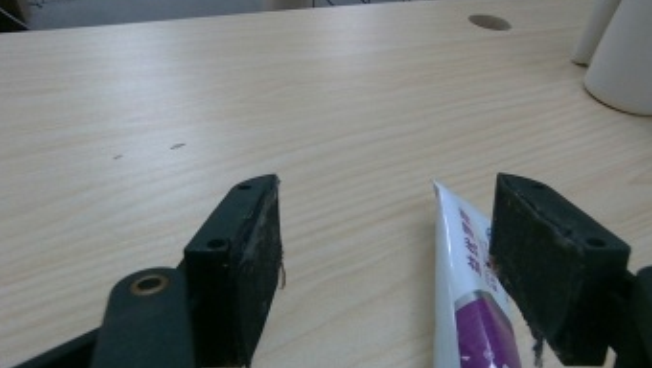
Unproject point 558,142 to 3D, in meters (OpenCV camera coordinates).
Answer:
(0.164, -0.029, 0.281)

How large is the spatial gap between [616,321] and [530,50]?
16.04 inches

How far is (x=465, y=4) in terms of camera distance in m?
0.500

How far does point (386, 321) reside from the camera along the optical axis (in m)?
0.175

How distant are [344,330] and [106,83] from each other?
24.8 cm

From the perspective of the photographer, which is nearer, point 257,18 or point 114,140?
point 114,140

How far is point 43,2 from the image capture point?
2.061 meters

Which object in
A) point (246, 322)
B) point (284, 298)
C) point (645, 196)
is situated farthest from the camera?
point (645, 196)

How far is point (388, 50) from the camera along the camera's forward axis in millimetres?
378

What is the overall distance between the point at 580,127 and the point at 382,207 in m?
0.186

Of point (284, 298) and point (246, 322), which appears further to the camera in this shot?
point (284, 298)

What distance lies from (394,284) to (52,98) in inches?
9.96

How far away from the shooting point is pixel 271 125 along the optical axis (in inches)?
10.86

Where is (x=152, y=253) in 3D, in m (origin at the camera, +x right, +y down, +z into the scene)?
(-0.078, 0.031, 0.193)

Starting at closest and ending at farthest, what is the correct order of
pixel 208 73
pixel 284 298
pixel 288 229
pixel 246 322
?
pixel 246 322
pixel 284 298
pixel 288 229
pixel 208 73

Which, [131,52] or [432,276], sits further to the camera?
[131,52]

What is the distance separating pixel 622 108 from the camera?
31.7 centimetres

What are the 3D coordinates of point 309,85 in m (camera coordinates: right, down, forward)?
(-0.012, -0.076, 0.320)

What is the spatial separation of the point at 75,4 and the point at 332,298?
2441mm

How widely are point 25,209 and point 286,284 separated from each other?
0.437 feet

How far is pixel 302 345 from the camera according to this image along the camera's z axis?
16.5cm

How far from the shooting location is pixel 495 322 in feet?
0.482

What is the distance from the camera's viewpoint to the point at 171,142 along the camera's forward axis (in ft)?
0.839
